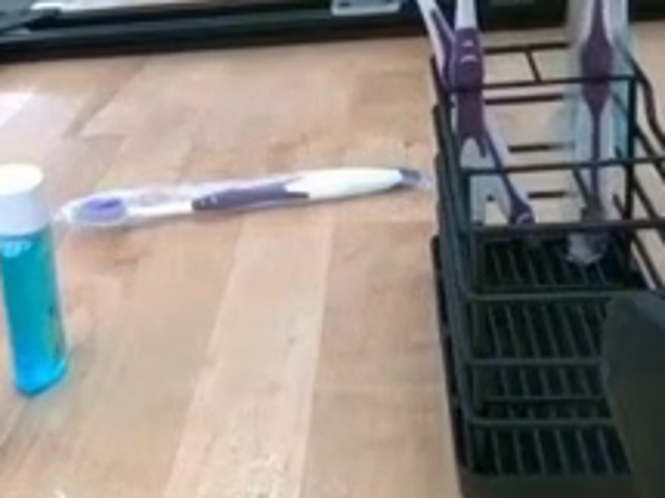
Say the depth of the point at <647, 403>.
10.4 cm.
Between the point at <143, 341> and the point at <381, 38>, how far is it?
39.0 cm.
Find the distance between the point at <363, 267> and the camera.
47.0 cm.
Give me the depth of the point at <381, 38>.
74.6 cm.
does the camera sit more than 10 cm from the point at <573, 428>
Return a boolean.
True
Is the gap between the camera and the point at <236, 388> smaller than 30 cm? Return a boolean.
False
